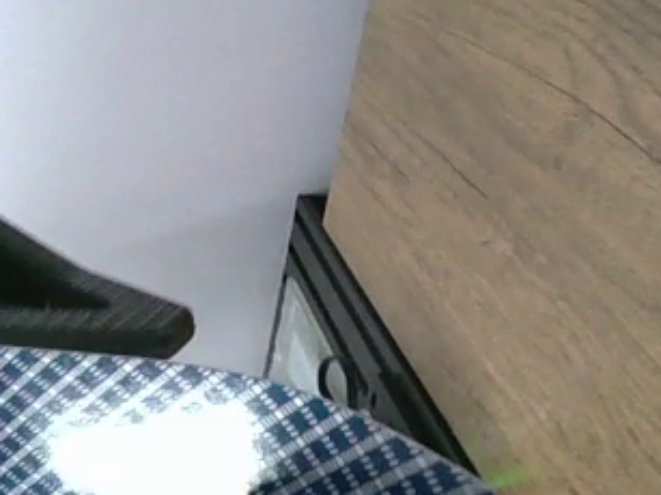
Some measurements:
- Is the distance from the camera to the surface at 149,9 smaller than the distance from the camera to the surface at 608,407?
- no
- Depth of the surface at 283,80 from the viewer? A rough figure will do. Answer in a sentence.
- The range from the camera to the surface at 283,80 is 618 mm.
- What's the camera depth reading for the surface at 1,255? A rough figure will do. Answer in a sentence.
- Looking through the camera, the surface at 1,255 is about 177 mm away.
